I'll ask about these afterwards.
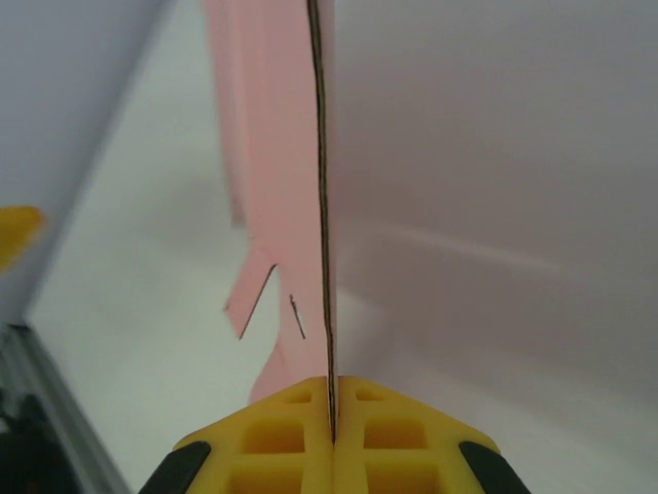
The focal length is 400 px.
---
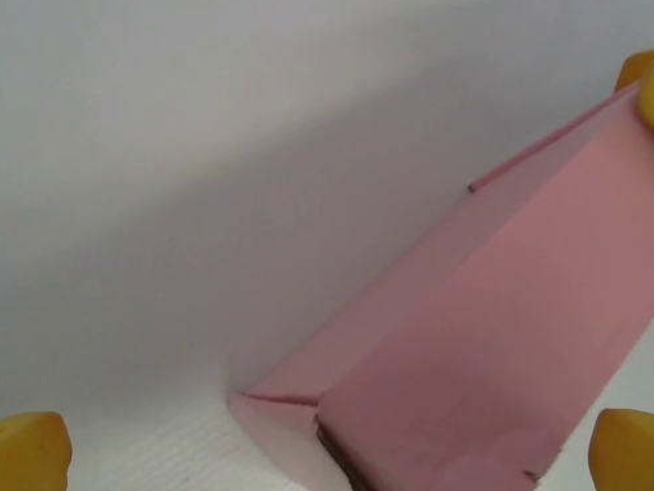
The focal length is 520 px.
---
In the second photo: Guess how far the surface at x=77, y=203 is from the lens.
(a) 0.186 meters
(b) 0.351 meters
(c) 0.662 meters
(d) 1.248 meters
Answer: (a) 0.186 meters
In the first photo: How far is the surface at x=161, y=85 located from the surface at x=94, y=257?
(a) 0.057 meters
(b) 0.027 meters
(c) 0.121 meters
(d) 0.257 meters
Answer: (d) 0.257 meters
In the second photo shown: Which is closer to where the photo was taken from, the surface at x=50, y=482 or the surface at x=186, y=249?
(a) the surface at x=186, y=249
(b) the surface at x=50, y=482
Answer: (b) the surface at x=50, y=482
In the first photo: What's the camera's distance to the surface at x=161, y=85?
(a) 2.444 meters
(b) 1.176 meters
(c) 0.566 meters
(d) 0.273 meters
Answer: (c) 0.566 meters
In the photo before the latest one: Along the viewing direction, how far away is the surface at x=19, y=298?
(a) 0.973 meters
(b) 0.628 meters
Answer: (b) 0.628 meters
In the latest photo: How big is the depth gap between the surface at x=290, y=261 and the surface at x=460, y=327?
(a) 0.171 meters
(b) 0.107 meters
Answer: (b) 0.107 meters
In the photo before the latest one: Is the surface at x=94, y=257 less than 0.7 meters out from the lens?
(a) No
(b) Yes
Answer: (b) Yes
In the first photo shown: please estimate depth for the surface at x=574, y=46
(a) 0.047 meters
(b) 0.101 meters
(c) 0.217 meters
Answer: (c) 0.217 meters
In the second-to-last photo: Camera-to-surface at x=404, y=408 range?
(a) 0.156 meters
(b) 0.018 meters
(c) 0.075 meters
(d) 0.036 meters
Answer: (c) 0.075 meters
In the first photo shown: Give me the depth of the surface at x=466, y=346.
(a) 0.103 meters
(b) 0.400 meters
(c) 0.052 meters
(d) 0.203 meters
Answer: (d) 0.203 meters
